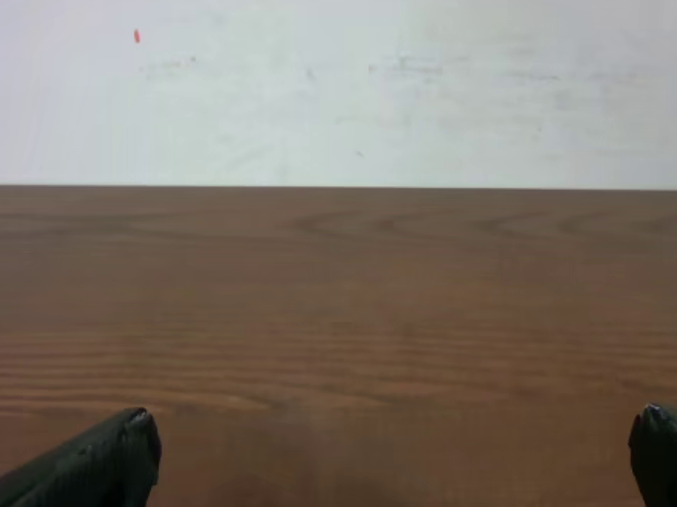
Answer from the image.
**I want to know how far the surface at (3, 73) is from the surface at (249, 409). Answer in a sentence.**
I'd say 0.477 m.

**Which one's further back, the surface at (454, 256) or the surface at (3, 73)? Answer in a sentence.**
It's the surface at (3, 73).

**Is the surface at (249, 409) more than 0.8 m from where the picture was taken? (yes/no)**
no

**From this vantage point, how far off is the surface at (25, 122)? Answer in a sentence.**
Its depth is about 0.591 m.

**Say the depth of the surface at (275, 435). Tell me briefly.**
Looks like 0.305 m.

